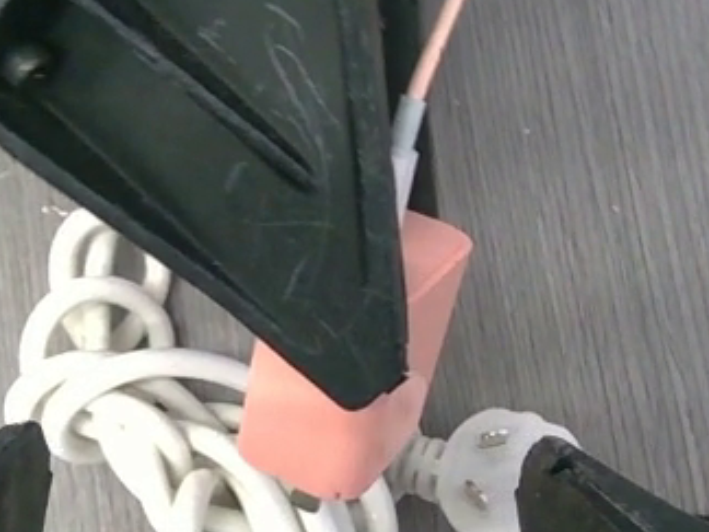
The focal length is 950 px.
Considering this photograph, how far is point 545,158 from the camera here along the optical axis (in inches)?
10.72

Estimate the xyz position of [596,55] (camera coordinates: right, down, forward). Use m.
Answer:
(0.068, -0.059, 0.276)

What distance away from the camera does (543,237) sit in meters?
0.269

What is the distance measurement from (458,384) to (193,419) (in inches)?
2.96

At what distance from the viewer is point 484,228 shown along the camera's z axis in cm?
26.9

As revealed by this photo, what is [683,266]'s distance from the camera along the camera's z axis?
26.8 cm

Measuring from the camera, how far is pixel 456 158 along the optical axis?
27.2 centimetres

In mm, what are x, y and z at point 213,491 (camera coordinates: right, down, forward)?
(-34, 54, 224)

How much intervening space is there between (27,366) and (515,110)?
0.492 ft

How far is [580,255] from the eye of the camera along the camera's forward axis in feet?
0.881

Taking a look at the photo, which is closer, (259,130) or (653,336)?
(259,130)

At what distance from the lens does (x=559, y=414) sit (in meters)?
0.263

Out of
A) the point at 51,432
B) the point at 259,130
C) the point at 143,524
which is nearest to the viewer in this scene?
the point at 259,130

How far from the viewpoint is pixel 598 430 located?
0.262m

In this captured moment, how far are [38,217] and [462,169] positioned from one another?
12.2 cm

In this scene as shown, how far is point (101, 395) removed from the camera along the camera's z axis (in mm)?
221

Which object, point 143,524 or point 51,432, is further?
point 143,524

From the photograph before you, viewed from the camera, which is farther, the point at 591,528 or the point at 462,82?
the point at 462,82

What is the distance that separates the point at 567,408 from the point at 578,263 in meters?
0.040

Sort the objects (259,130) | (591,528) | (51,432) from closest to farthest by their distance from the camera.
(591,528) < (259,130) < (51,432)

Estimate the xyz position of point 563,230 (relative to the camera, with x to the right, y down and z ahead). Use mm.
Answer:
(58, -9, 270)

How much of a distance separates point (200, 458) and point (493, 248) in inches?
3.95

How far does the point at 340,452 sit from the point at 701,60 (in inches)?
6.89
